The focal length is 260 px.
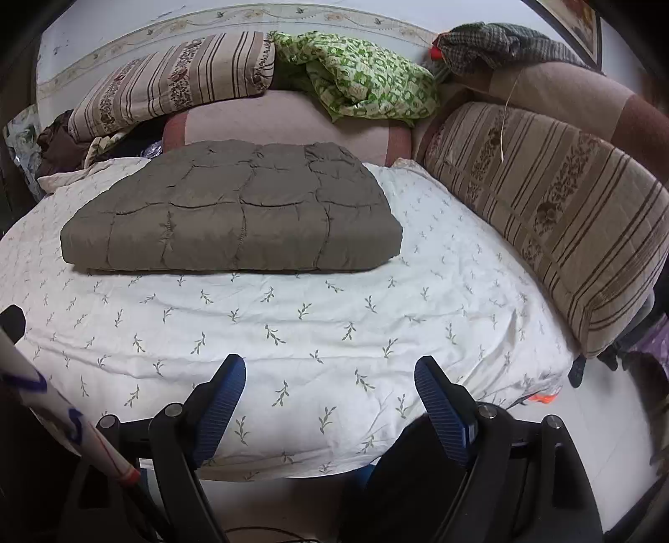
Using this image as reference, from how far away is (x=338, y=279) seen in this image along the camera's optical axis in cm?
33.0

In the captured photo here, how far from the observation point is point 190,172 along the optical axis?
0.303 m

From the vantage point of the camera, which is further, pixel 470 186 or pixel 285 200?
pixel 470 186

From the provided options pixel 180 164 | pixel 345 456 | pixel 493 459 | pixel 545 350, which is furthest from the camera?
pixel 180 164

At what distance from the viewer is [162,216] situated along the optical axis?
0.843ft

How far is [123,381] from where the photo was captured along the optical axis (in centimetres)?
18.6

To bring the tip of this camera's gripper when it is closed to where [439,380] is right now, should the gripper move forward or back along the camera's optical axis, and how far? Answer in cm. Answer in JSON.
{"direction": "back", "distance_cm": 4.1}

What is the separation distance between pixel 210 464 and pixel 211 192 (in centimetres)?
30.6

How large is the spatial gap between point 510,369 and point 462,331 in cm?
8.5

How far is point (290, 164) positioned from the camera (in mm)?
369

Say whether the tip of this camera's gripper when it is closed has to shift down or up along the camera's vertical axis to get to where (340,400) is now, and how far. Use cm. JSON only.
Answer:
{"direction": "down", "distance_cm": 6.8}

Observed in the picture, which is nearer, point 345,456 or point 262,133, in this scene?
point 345,456

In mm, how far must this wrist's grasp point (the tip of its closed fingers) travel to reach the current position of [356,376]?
121

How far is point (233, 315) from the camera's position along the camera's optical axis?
0.269 metres

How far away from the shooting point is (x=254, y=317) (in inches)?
10.66

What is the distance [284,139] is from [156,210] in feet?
1.696

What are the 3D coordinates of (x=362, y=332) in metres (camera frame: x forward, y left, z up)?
(0.271, -0.034, -0.047)

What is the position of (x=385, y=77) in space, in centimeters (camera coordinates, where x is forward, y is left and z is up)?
(51.7, -15.0, 57.4)

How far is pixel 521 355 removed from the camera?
0.852 ft

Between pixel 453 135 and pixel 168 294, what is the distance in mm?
811

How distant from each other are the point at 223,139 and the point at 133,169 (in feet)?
0.976

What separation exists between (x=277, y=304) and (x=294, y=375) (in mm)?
92

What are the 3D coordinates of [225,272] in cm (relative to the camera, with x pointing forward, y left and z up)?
(31.9, 13.9, 2.1)

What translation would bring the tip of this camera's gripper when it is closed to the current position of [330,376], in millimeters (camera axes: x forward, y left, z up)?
(105, 1, -47)

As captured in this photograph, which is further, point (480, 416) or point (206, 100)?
point (206, 100)

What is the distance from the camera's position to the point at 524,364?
0.254 m

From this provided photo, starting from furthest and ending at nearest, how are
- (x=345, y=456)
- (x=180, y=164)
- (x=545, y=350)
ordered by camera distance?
(x=180, y=164) → (x=545, y=350) → (x=345, y=456)
